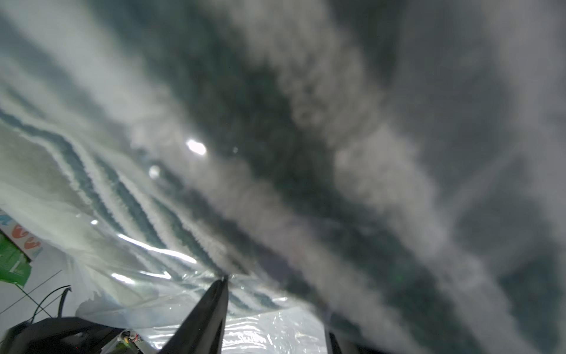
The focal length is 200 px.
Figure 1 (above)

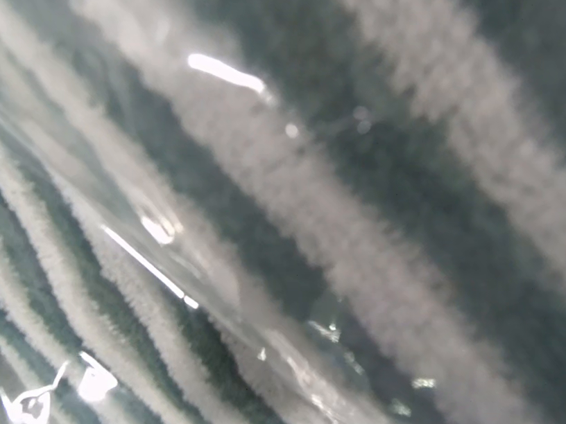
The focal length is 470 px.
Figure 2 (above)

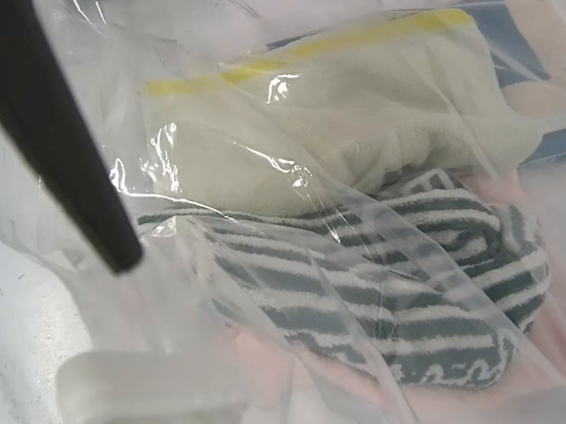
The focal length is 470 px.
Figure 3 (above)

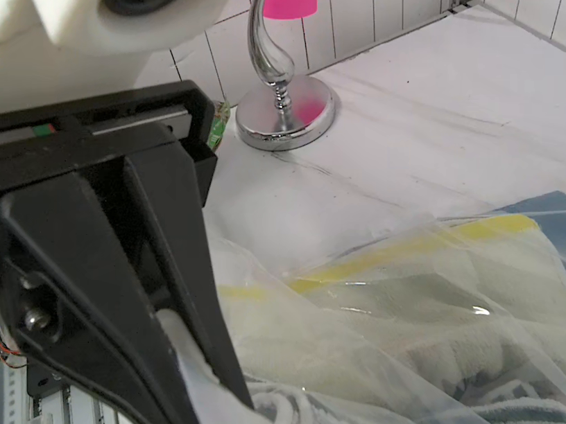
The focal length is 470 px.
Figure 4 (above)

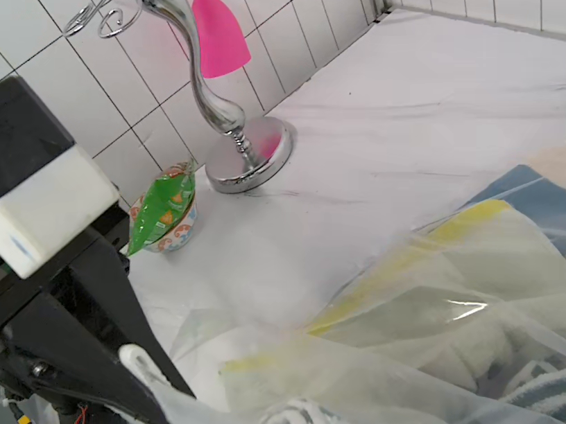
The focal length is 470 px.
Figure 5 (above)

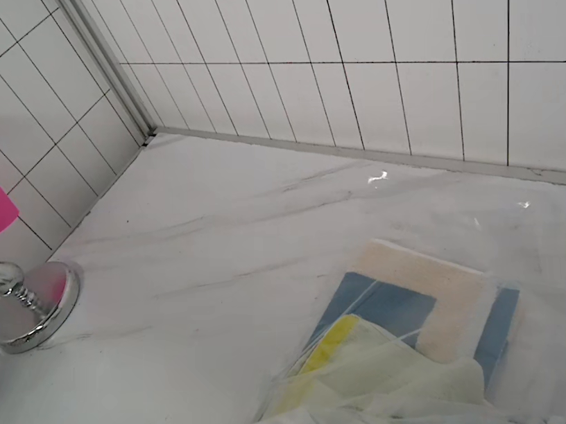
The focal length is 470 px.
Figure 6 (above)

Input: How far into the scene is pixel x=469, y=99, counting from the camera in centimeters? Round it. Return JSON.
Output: {"result_cm": 58}
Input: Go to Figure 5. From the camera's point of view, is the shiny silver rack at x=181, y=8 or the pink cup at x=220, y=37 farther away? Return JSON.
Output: {"result": "pink cup"}
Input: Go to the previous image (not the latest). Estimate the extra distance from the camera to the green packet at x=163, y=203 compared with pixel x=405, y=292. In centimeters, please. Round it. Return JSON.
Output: {"result_cm": 11}
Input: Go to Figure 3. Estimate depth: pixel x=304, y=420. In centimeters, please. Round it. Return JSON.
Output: {"result_cm": 35}
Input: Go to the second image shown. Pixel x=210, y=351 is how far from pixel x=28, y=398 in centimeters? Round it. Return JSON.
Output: {"result_cm": 6}
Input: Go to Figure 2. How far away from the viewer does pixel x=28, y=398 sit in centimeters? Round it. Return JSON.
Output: {"result_cm": 13}
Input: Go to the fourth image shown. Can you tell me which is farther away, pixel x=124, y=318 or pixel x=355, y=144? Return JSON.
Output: {"result": "pixel x=355, y=144"}
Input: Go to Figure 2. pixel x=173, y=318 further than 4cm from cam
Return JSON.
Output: {"result": true}
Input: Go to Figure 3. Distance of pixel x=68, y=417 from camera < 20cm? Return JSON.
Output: {"result": false}
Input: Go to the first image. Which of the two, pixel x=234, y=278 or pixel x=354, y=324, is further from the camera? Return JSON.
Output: {"result": "pixel x=234, y=278"}
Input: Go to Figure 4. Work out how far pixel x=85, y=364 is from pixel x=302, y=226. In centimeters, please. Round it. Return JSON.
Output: {"result_cm": 43}
